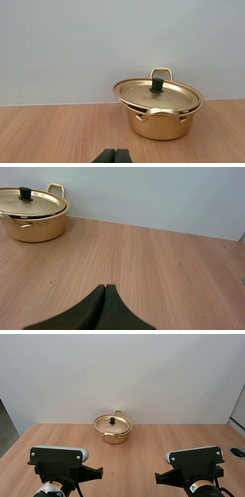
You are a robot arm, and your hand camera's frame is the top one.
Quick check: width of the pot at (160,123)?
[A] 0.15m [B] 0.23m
[A] 0.15m
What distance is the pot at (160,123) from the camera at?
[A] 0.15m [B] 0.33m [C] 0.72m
[B] 0.33m
